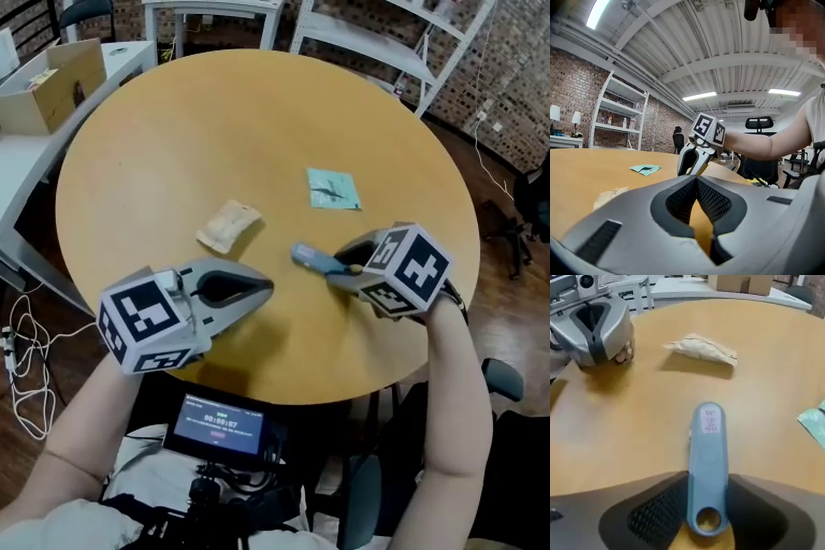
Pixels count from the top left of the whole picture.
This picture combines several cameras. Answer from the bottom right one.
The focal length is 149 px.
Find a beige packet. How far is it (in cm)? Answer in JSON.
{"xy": [703, 349], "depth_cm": 18.5}
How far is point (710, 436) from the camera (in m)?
0.12
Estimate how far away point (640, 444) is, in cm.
12.2
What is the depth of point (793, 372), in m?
0.22
